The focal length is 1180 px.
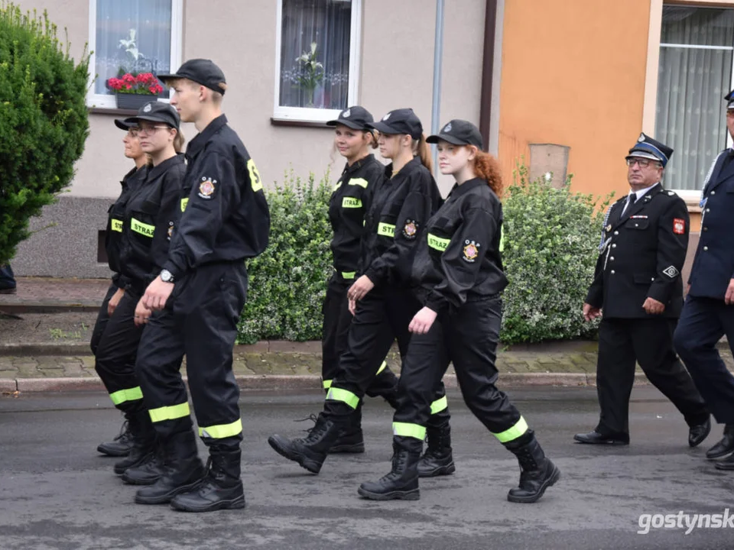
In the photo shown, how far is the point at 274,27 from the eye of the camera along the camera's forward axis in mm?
14271

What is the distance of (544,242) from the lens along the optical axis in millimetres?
10810

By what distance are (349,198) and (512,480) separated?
1.86 meters

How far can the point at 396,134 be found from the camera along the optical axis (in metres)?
6.35

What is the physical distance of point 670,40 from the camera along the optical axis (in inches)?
622

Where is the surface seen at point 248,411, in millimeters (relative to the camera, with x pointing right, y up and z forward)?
(-832, -955, 8276)

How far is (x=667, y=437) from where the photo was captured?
7639mm

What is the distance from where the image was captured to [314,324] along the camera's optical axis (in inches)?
412

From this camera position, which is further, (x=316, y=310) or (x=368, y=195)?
(x=316, y=310)

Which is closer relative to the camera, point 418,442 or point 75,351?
point 418,442

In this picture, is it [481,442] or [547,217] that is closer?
[481,442]

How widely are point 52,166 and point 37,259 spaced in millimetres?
3638

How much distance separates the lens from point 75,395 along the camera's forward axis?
29.0 ft

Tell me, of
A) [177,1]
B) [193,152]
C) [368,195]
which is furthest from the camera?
[177,1]

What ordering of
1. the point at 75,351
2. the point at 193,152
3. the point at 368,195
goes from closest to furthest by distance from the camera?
the point at 193,152, the point at 368,195, the point at 75,351

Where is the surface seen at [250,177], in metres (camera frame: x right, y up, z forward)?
(-0.55, 0.46, 5.55)

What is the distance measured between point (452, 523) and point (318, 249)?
17.2ft

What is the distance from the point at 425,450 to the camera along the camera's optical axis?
6.77m

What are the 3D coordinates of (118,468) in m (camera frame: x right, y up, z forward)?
(-1.31, -1.03, 6.26)

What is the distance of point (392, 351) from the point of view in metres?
10.7

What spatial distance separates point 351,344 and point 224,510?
4.17 ft

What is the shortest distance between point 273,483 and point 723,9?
468 inches

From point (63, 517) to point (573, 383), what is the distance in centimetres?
555
